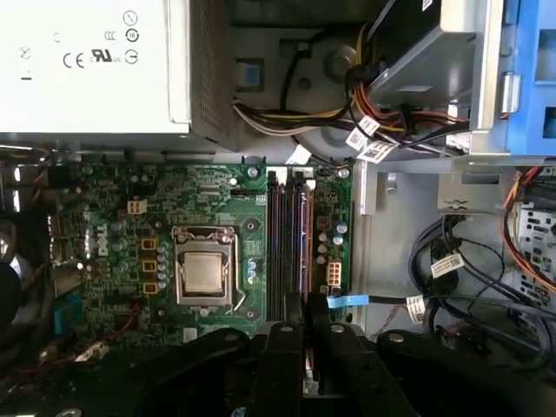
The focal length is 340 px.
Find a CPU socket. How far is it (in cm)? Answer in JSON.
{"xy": [207, 274], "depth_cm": 27.9}
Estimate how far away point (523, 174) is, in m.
0.208
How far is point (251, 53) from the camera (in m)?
0.271
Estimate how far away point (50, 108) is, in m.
0.128
